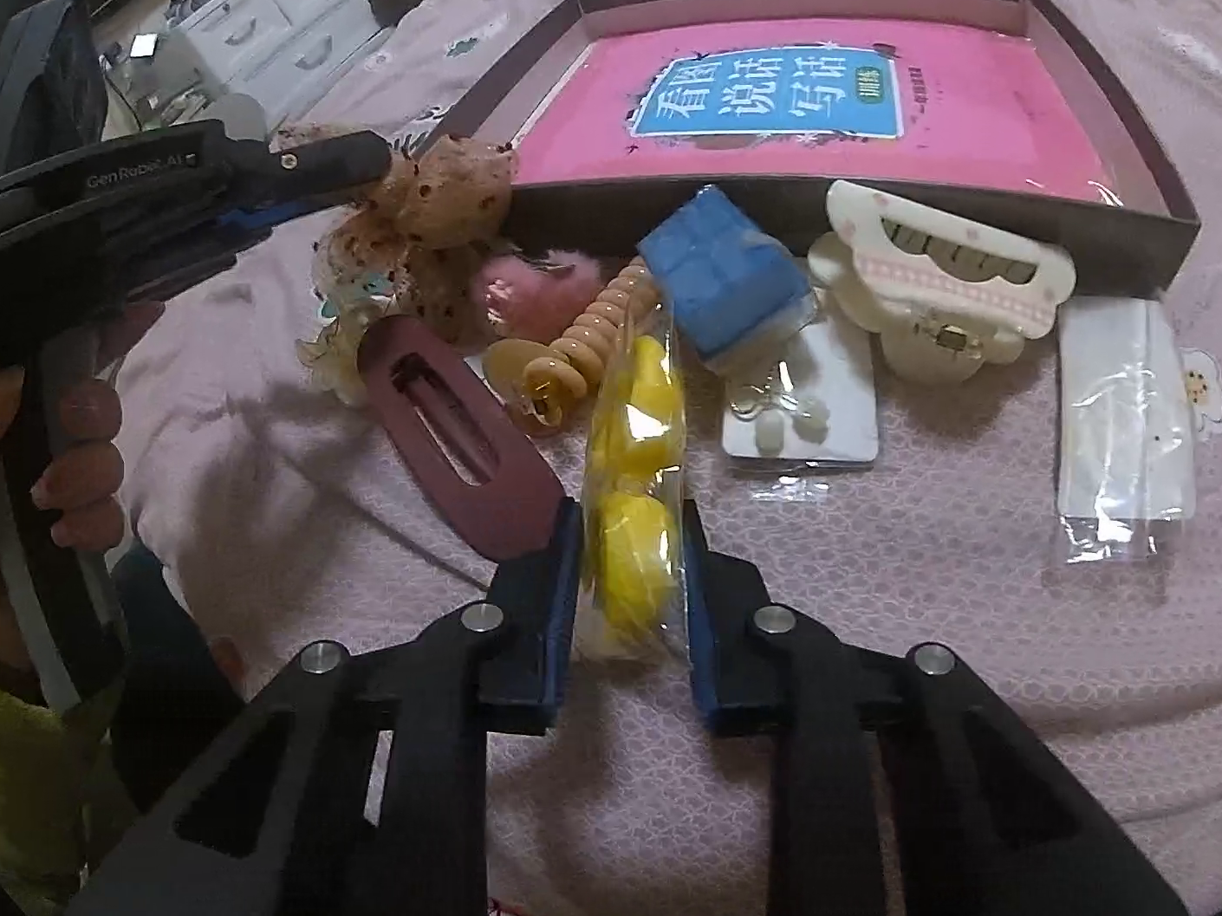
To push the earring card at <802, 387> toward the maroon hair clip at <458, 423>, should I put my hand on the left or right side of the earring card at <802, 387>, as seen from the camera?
Right
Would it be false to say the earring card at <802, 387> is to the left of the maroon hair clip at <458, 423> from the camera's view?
Yes
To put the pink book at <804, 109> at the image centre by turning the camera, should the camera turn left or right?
Right
